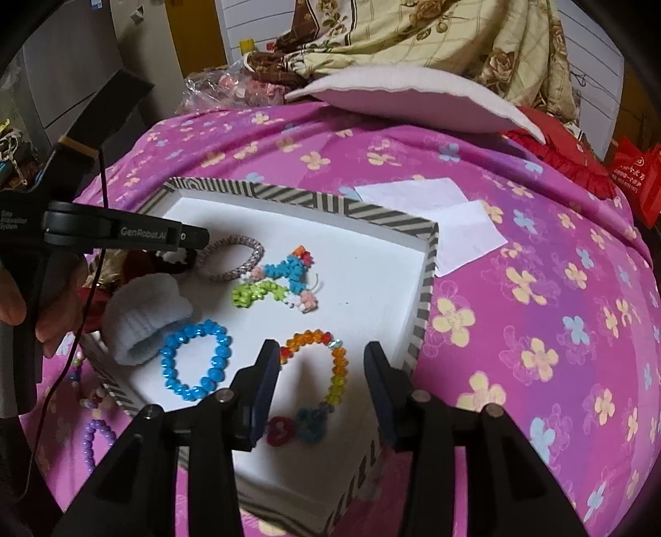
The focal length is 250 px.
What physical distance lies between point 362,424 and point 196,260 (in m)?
0.205

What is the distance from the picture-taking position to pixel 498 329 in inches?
6.49

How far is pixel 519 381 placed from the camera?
0.137 m

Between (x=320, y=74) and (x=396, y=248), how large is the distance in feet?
2.243

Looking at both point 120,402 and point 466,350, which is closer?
point 120,402

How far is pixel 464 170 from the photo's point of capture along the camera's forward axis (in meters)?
0.298

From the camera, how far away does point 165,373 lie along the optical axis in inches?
6.27

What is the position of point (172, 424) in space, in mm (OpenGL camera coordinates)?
(-51, -49, -67)

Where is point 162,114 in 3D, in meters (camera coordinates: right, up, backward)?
(-1.047, 1.123, -1.161)

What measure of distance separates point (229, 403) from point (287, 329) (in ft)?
0.358

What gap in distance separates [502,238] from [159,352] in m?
0.351

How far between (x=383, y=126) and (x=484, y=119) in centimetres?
18.4

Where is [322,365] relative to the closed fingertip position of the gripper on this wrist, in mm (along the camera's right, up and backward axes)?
(1, -19, -35)

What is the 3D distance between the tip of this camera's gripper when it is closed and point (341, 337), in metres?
0.048

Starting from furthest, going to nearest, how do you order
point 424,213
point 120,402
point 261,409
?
point 424,213 > point 120,402 > point 261,409

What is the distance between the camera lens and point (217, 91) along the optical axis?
25.70 inches

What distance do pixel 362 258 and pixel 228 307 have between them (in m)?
0.119

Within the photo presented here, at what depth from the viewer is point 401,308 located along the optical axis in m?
0.183

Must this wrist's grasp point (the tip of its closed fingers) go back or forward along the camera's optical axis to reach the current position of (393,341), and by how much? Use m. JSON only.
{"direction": "forward", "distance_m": 0.040}

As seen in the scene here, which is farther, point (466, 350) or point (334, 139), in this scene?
point (334, 139)

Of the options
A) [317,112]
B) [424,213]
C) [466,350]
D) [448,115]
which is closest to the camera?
[466,350]

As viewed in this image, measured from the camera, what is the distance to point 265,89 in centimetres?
62.0

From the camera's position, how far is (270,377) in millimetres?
99

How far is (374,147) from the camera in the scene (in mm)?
340

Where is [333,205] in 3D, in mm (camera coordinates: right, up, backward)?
(13, 68, -218)

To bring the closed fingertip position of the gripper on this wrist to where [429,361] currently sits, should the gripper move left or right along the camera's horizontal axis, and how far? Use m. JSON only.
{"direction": "right", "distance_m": 0.077}

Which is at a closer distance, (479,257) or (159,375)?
(159,375)
